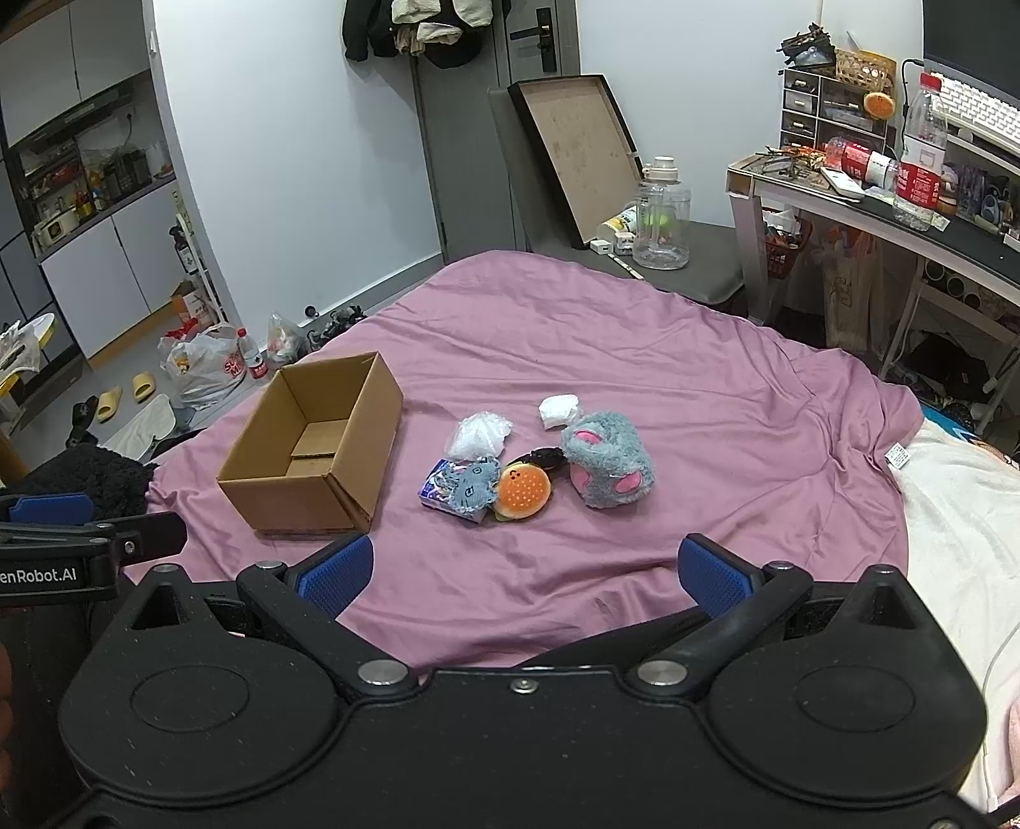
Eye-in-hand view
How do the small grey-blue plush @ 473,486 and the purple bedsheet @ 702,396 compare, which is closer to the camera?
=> The small grey-blue plush
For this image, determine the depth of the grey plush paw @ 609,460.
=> 40.2cm
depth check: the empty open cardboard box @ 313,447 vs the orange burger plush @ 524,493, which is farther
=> The empty open cardboard box
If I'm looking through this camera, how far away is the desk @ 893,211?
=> 44.2cm
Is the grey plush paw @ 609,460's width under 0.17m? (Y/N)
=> Y
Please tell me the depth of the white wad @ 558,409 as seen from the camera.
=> 50.9cm
